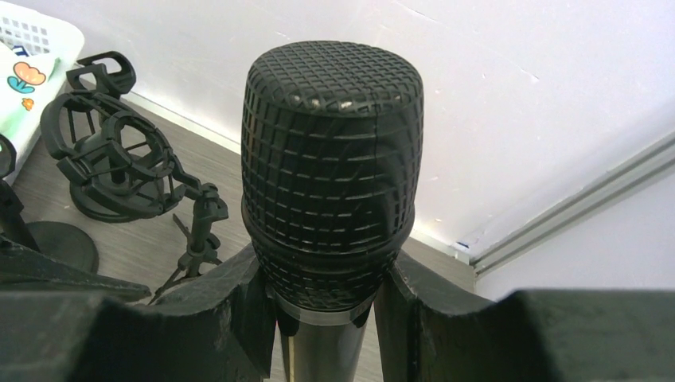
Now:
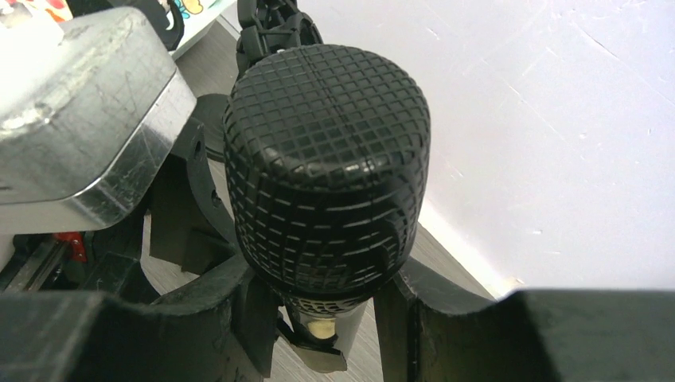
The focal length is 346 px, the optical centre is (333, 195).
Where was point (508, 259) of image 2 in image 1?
[422, 206]
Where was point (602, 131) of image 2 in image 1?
[451, 84]
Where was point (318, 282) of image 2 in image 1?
moved
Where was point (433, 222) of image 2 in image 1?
hidden
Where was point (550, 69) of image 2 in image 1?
[391, 43]
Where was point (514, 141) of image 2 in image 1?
hidden
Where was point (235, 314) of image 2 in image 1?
on the gripper
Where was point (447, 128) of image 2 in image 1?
hidden
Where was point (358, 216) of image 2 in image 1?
moved
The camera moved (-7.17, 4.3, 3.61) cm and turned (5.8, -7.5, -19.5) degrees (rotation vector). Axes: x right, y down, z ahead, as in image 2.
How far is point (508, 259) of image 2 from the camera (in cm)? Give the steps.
Match in image 1: (422, 206)
Lens distortion: small
With the camera's turn undone = (422, 206) rotated by (-5.8, 7.5, 19.5) degrees = (457, 281)
Parallax in x = 457 - 508 = -51 px
Pixels from centre = 457 - 333 = 124 px
Depth = (focal length × move right - pixels from centre × move ahead) / parallax = (346 × (-7.17) - 124 × 3.61) / (-51) = (-2480.82 - 447.64) / (-51) = -2928.46 / (-51) = 57.4 cm
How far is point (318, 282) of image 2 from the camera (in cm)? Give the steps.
Match in image 1: it moved, so can't triangulate
Depth by eye ≈ 8.4 cm
